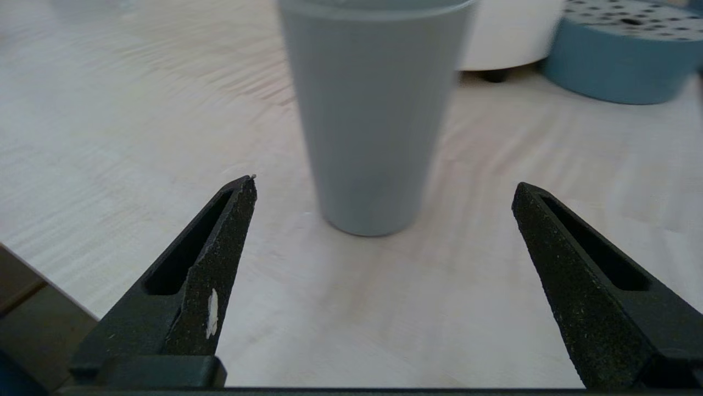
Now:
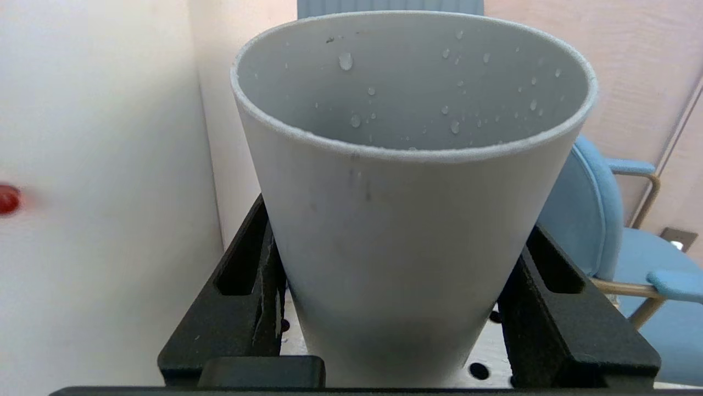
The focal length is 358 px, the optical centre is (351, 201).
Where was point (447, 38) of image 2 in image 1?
out of view
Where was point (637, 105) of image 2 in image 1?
out of view
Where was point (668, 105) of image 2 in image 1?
out of view
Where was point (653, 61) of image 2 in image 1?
out of view
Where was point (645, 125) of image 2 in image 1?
out of view
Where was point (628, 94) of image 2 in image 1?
out of view
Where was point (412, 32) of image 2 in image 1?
out of view
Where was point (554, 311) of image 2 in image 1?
on the gripper
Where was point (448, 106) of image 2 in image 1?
out of view
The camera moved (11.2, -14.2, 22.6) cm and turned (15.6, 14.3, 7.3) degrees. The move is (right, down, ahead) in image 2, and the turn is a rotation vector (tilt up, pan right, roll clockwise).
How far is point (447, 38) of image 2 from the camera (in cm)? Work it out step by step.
Same point in image 1: out of view, so can't triangulate
Depth ≈ 10.5 cm
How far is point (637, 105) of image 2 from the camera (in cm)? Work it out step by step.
Same point in image 1: out of view, so can't triangulate
Depth ≈ 106.1 cm
